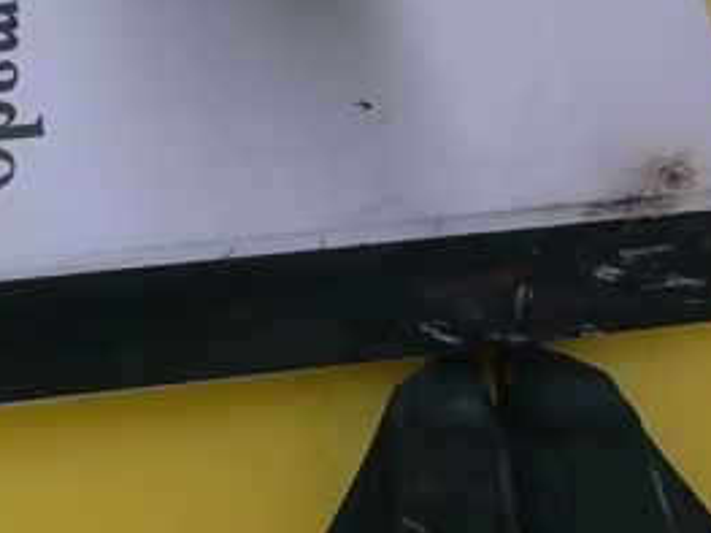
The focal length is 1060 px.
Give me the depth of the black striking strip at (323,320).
Maybe 0.098 meters.
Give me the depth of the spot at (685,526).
Maybe 0.072 meters.
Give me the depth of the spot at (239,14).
Maybe 0.110 meters.
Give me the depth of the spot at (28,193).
Maybe 0.098 meters.
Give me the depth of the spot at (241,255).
Maybe 0.096 meters.
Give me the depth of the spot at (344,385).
Maybe 0.101 meters.
